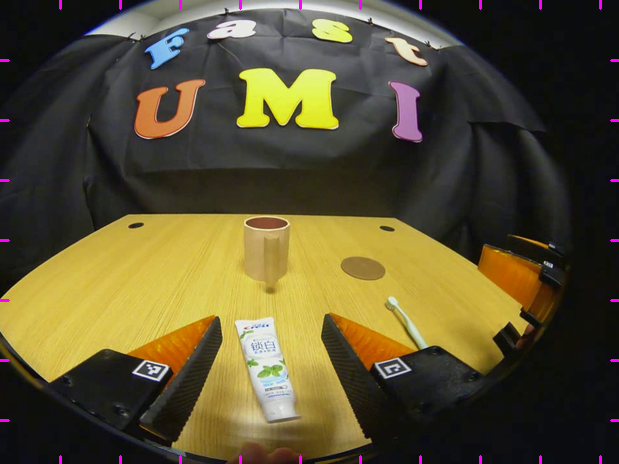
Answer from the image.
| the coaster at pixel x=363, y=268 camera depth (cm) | 37.3 |
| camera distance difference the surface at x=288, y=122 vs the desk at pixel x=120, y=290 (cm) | 39.5 |
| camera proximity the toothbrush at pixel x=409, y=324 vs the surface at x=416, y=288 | toothbrush at pixel x=409, y=324 |
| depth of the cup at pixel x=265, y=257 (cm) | 27.5 |
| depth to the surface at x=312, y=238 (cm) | 49.7 |
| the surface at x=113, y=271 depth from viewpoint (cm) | 23.2 |
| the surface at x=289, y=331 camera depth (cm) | 21.2 |
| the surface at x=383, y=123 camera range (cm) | 62.4 |
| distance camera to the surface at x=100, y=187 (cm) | 45.5 |
